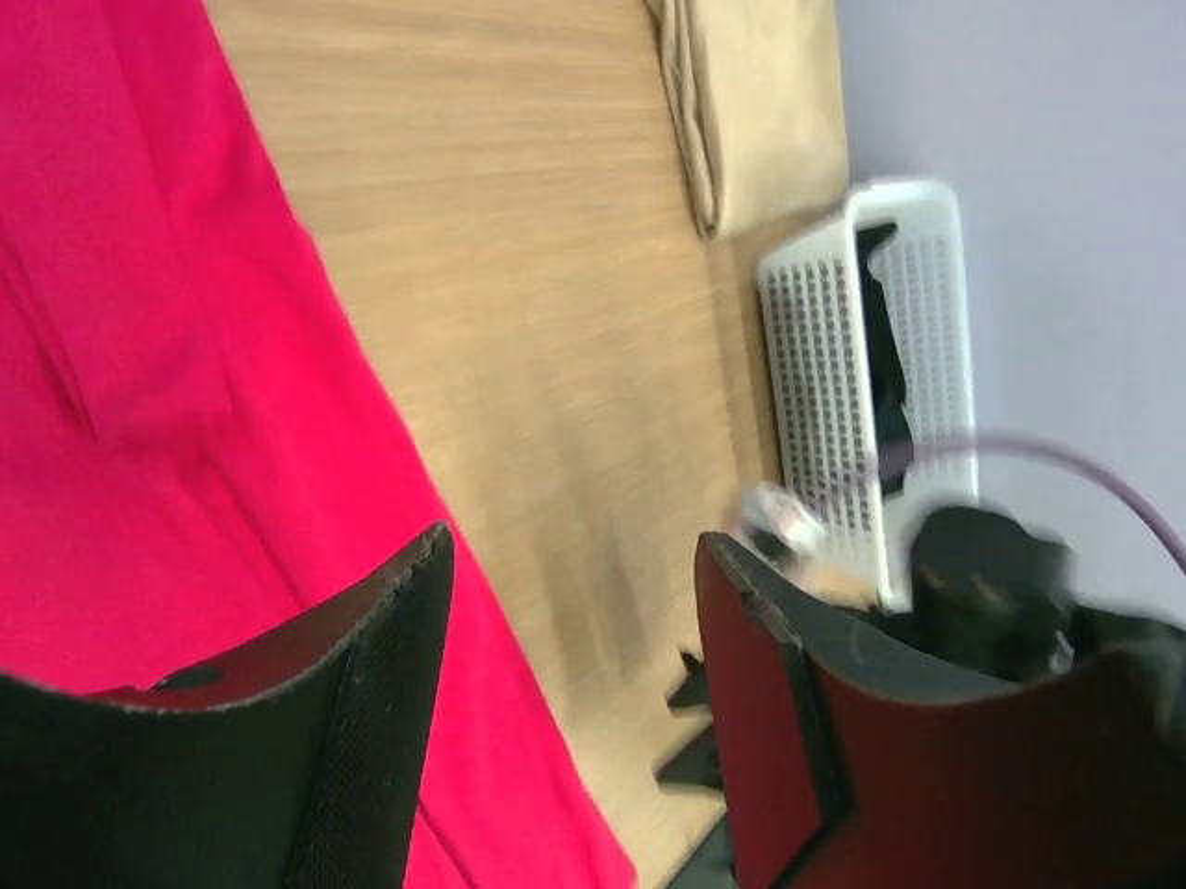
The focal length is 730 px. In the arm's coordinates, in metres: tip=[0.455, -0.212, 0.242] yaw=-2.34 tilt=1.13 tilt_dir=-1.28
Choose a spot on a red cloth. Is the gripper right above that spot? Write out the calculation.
Red cloth: at (212, 467)
Spot straight below the gripper: (208, 504)
Gap right in the image ≈ 0.002 m
Gap up in the image ≈ 0.016 m
Image right, in the arm's axes = (cos(yaw), sin(yaw)) = (cos(-2.34), sin(-2.34)) = (-0.696, -0.718)
Image up, in the arm's axes = (-sin(yaw), cos(yaw)) = (0.718, -0.696)
Move = gap right · image right + gap up · image up = 0.002 · (-0.696, -0.718) + 0.016 · (0.718, -0.696) = (0.010, -0.013) m
Target = tip + move = (0.455, -0.212) + (0.010, -0.013) = (0.465, -0.225) m
Distance to move = √(0.010² + (-0.013)²) = 0.016 m
Lined up (within 0.02 m)? 0.016 < 0.02, so yes
